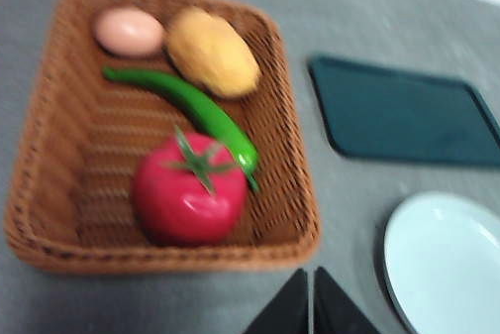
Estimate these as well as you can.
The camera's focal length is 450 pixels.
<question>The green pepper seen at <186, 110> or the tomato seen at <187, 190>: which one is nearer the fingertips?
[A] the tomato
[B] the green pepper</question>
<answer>A</answer>
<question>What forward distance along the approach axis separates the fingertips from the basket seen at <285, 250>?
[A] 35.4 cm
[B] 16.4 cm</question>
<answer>B</answer>
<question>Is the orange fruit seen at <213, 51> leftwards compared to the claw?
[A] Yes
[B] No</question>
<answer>A</answer>
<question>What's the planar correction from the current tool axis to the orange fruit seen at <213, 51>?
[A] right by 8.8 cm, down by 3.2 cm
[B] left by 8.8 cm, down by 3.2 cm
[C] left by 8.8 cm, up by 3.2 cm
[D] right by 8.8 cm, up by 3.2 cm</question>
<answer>C</answer>
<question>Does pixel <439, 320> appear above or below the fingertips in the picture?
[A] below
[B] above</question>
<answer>A</answer>
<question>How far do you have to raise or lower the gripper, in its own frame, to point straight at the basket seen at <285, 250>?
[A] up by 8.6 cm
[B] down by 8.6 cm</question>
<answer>B</answer>
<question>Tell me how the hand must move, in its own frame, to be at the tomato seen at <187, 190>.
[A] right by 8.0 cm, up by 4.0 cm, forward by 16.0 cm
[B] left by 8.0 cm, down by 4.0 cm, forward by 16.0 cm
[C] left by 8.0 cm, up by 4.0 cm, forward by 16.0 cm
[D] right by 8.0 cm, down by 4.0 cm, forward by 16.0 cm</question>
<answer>B</answer>
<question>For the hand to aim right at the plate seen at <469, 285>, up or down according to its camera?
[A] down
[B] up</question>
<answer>A</answer>
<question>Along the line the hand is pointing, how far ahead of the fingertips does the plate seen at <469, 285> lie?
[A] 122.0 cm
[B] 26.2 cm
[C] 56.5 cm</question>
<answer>B</answer>
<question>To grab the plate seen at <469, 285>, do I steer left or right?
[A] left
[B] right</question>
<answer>B</answer>
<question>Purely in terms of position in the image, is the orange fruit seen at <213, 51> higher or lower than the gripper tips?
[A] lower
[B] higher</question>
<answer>B</answer>
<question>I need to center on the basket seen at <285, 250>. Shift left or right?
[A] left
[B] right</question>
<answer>A</answer>
